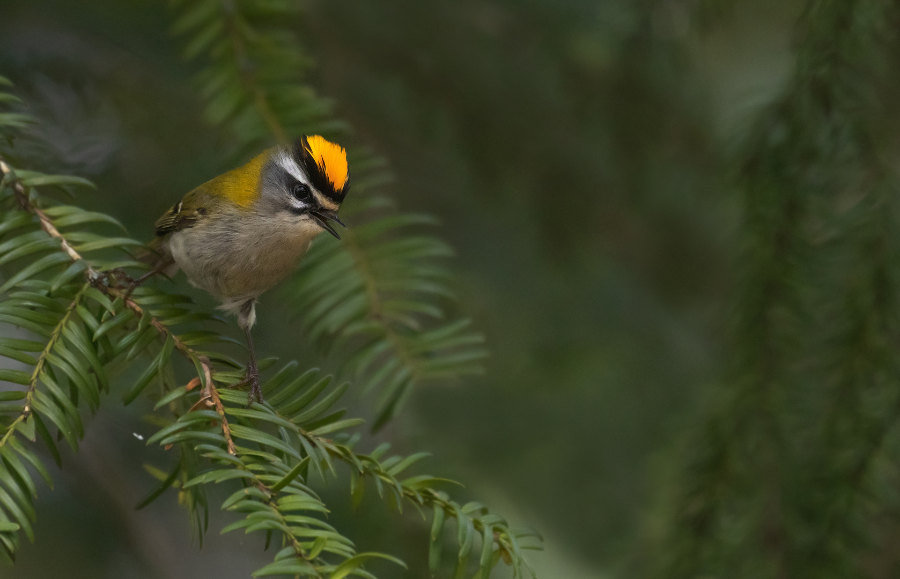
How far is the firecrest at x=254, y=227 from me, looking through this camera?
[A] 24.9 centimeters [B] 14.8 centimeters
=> A
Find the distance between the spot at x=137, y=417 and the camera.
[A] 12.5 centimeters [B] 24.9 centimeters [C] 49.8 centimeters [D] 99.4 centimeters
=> B
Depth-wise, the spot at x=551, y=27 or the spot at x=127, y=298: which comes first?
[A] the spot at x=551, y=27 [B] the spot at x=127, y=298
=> B
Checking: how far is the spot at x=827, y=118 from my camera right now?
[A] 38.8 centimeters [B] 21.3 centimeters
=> B
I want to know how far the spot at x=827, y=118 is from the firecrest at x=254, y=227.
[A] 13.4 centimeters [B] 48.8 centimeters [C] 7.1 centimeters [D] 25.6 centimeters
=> A
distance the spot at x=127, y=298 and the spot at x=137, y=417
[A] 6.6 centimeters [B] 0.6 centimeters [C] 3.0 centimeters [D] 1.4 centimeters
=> A
